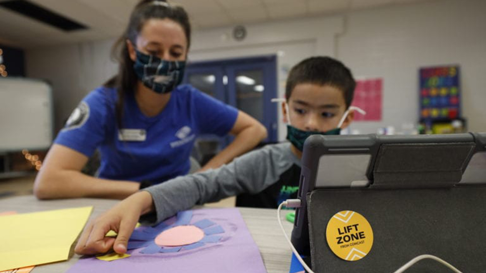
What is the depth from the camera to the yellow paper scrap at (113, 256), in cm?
43.8
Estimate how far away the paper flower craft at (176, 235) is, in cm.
50.4
